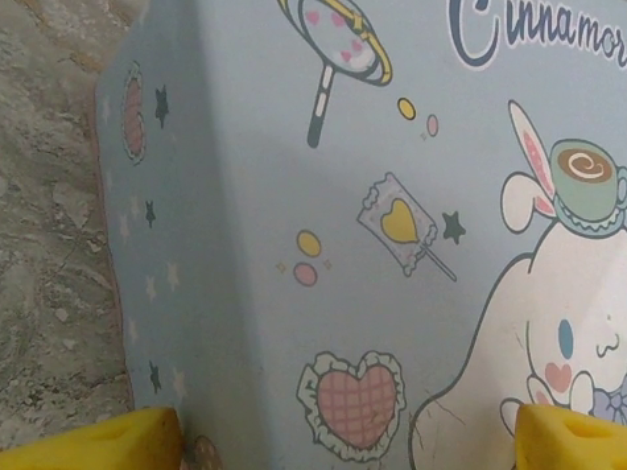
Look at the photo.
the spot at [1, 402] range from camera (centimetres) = 11.2
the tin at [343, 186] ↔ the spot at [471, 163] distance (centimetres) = 3.0
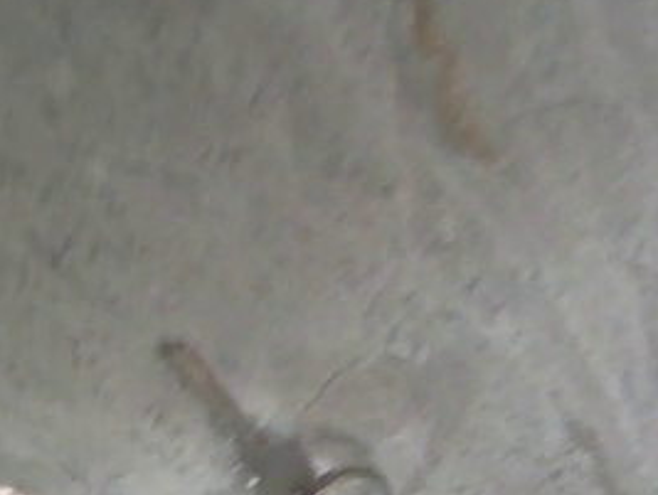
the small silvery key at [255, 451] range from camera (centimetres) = 15.4
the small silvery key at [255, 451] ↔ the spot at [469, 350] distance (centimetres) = 4.4
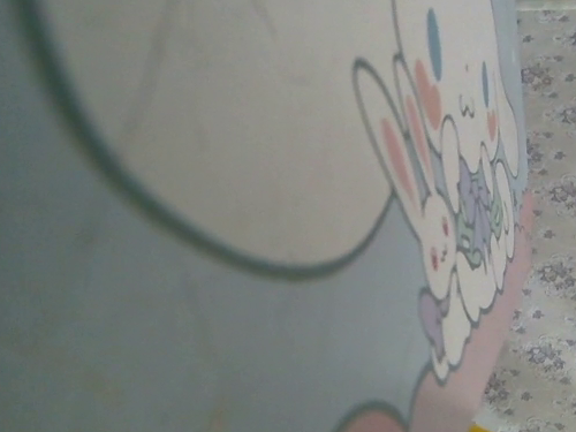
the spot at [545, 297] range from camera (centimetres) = 61.5
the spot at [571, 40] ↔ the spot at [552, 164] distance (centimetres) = 18.6
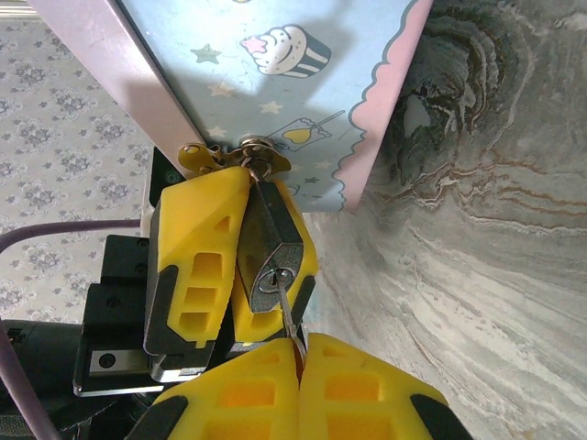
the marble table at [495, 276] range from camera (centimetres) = 12.2
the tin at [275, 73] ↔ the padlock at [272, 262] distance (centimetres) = 5.3
